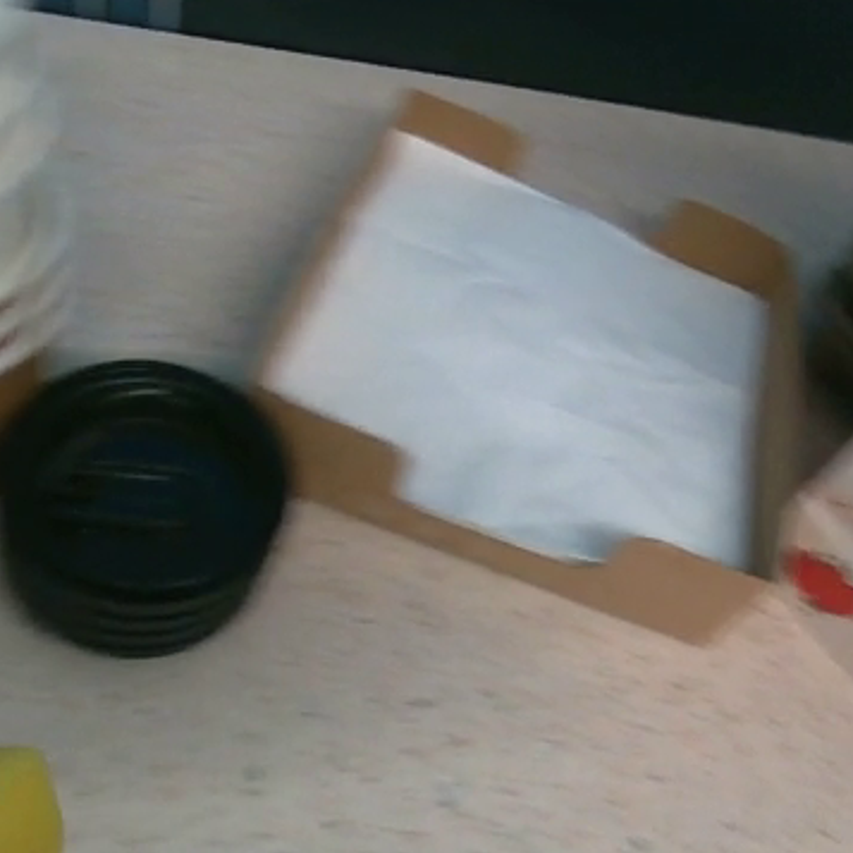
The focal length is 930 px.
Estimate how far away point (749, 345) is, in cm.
45.2
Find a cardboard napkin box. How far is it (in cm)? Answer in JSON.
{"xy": [660, 586], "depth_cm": 35.4}
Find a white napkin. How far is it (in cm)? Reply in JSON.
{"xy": [557, 376], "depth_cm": 39.8}
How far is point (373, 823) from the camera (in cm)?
30.4
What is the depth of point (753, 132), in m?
0.644
